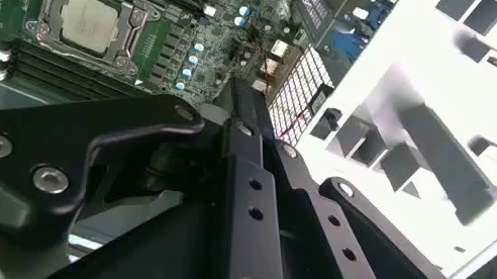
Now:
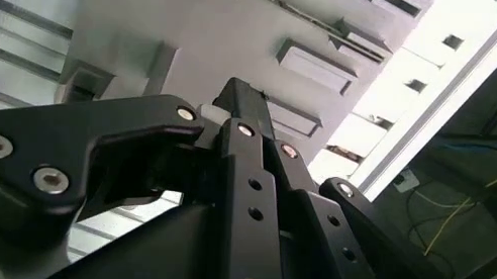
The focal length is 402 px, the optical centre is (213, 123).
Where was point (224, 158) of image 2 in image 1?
on the gripper
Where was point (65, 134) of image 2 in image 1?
on the gripper
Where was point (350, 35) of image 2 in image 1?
out of view
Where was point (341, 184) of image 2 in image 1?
on the gripper
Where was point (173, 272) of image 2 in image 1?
on the gripper
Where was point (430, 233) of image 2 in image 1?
hidden
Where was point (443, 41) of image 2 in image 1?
out of view
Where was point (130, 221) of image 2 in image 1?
hidden
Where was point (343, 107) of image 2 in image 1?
out of view
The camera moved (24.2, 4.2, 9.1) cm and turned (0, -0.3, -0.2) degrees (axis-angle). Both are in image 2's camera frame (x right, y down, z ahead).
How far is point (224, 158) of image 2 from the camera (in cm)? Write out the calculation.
Same point in image 1: it moves with the camera, so can't triangulate
Depth by eye ~ 10.4 cm
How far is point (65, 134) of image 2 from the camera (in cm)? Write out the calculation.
Same point in image 1: it moves with the camera, so can't triangulate
Depth by eye ~ 8.6 cm
